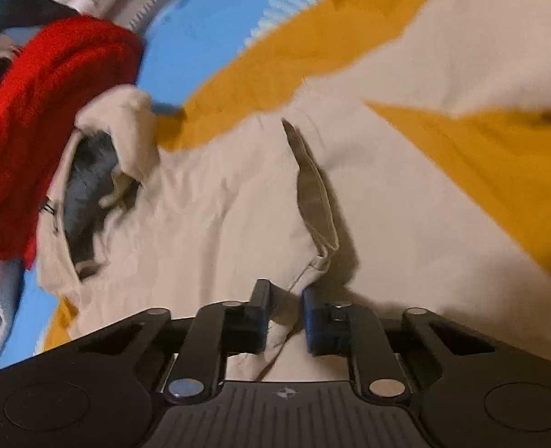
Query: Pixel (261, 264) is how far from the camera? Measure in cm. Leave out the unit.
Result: 17.4
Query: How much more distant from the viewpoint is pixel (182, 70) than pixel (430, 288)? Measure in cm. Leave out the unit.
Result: 29.4
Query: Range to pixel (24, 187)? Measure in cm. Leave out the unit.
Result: 56.9
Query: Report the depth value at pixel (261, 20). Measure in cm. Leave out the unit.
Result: 35.6
